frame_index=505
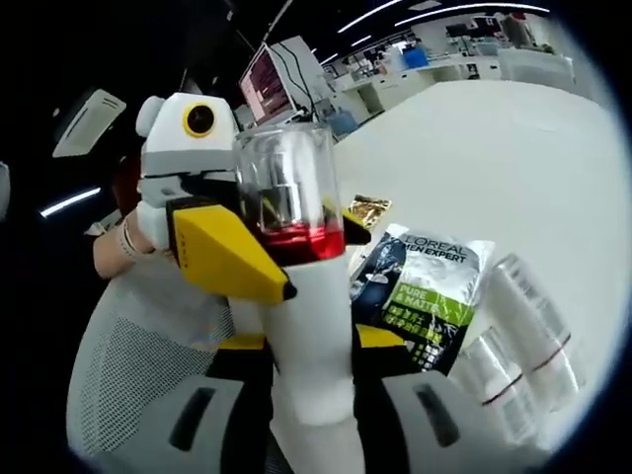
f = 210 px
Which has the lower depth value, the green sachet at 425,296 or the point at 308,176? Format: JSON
{"value": "point at 308,176"}

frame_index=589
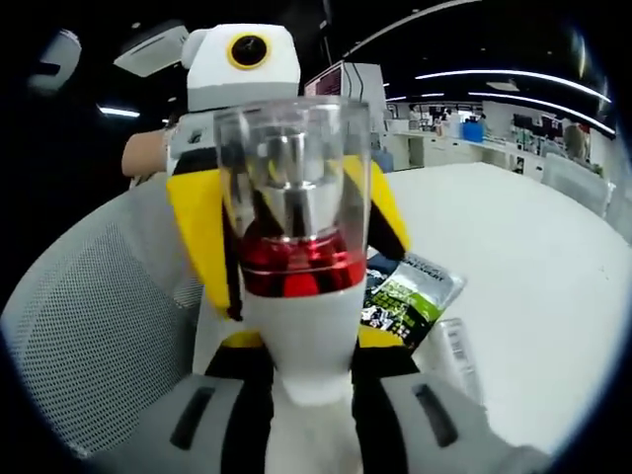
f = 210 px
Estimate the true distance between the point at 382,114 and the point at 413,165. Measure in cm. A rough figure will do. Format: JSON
{"value_cm": 120}

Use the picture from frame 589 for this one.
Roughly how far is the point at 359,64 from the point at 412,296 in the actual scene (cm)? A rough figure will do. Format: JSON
{"value_cm": 504}

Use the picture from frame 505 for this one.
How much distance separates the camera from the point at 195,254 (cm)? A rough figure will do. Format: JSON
{"value_cm": 6}

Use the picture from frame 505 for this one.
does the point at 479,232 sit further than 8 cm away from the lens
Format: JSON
{"value": true}

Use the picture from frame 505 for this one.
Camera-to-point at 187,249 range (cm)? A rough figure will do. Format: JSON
{"value_cm": 6}

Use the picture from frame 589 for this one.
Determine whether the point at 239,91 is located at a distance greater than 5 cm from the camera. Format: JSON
{"value": true}

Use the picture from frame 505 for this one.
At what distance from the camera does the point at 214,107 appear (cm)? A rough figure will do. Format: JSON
{"value_cm": 12}

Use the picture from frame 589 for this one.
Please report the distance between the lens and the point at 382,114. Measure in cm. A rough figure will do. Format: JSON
{"value_cm": 344}

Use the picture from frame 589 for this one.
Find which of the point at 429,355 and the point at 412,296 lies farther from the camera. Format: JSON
{"value": "point at 412,296"}

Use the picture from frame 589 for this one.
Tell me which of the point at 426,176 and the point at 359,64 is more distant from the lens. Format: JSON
{"value": "point at 359,64"}

